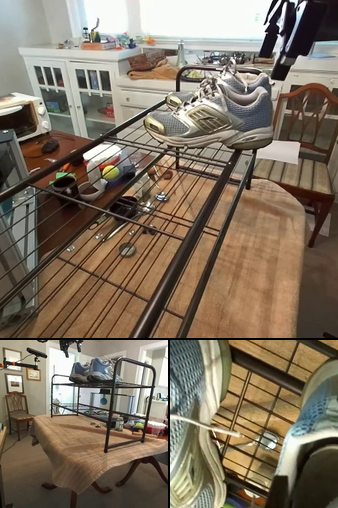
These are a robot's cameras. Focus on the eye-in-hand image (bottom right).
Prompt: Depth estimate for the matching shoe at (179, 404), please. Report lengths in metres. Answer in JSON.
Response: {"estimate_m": 0.260}

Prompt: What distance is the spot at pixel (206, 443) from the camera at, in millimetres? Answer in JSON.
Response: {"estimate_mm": 342}

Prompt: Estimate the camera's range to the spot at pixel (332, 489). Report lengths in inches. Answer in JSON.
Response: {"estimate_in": 8.7}

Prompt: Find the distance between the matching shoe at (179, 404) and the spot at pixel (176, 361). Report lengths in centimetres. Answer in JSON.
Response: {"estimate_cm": 3.1}

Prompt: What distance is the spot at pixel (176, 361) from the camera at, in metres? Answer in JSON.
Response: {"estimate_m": 0.255}

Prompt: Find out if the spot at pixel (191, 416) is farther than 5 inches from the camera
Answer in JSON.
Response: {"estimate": true}

